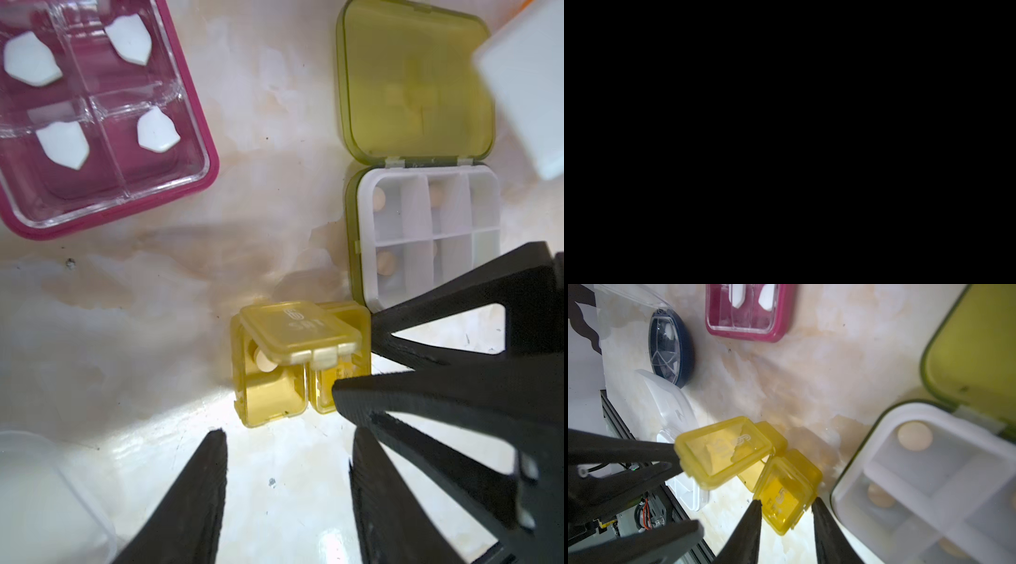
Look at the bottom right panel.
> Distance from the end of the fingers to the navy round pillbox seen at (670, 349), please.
17.5 cm
